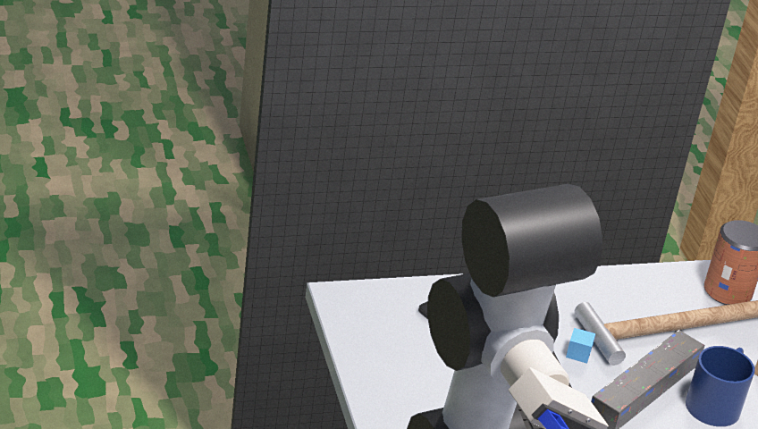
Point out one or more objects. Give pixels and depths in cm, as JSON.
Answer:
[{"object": "box", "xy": [647, 379], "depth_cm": 217.2}, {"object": "hammer", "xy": [656, 324], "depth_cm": 229.9}]

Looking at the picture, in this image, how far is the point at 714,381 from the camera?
2128 millimetres

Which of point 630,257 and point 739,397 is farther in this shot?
point 630,257

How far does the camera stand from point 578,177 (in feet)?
9.089

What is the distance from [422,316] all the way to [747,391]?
1.510 feet

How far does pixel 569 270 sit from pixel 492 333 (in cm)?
12.1

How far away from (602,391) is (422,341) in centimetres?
26.2

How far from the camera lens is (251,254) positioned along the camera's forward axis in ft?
8.852

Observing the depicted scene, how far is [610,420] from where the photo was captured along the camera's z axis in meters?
2.125

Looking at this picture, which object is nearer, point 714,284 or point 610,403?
point 610,403

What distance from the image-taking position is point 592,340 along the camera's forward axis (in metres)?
2.236

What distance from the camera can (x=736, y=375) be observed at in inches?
86.38

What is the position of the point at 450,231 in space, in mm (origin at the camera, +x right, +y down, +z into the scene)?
(124, 28, 2772)

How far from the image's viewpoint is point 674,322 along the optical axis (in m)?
2.309

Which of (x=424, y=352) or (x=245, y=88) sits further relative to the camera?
(x=245, y=88)

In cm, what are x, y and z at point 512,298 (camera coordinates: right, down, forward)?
(14.0, 8.8, 168.8)

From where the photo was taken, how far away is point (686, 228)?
3729 mm

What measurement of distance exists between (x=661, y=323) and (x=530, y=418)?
0.713m
